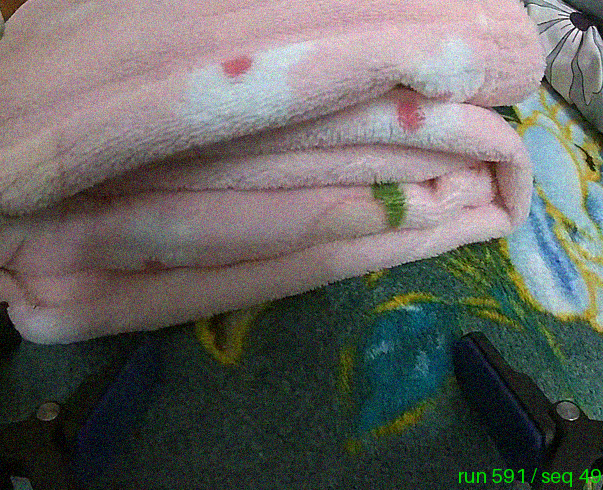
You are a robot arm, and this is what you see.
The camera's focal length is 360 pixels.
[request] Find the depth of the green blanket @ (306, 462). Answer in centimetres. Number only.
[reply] 9.5
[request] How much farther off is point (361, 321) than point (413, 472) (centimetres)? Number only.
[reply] 3.3
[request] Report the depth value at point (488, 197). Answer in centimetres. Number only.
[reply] 11.9
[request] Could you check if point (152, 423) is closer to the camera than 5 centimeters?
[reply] nope
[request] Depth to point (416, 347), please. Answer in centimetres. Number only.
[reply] 11.6
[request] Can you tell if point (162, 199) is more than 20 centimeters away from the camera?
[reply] nope
